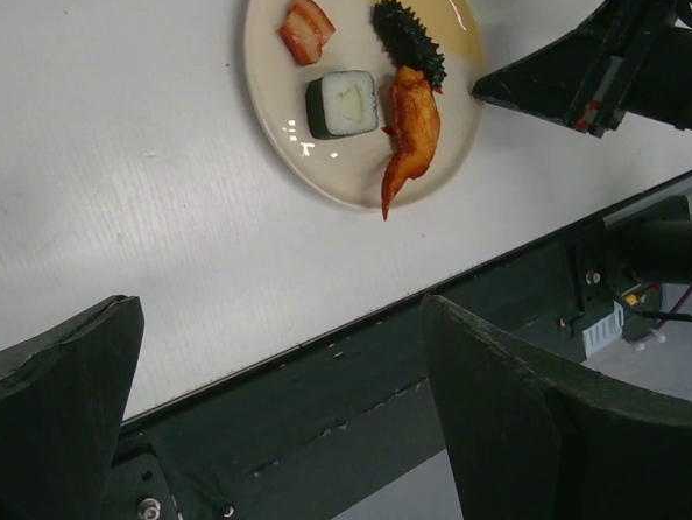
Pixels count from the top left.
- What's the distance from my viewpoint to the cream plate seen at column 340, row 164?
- 361 mm
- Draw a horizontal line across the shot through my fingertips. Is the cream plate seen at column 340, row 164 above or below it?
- above
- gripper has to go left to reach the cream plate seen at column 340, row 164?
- no
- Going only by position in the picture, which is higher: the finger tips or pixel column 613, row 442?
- the finger tips
